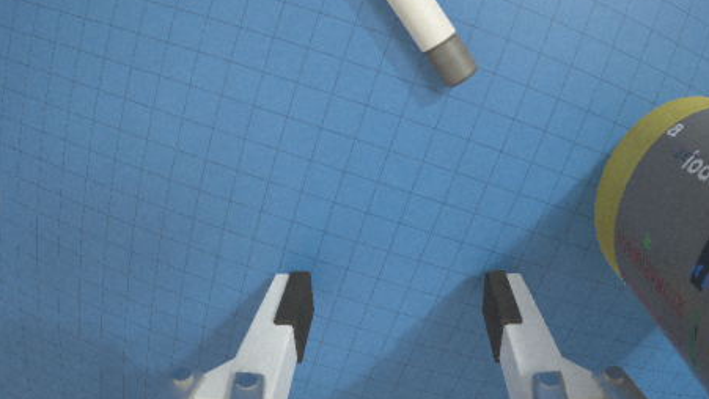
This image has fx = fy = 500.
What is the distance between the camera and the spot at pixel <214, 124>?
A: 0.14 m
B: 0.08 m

A: 0.14 m

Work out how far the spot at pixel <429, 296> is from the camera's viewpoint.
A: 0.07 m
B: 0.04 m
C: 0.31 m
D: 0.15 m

D: 0.15 m

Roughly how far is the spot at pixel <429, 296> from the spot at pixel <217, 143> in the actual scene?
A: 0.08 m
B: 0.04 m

A: 0.08 m

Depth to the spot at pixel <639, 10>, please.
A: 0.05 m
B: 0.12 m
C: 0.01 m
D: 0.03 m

B: 0.12 m

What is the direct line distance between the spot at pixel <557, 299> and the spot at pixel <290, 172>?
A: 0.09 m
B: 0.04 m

A: 0.09 m

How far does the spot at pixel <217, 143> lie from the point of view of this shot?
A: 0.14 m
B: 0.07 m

A: 0.14 m

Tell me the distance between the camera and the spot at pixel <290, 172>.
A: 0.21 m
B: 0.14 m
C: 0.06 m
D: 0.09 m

B: 0.14 m

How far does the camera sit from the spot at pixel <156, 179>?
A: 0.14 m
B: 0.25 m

A: 0.14 m

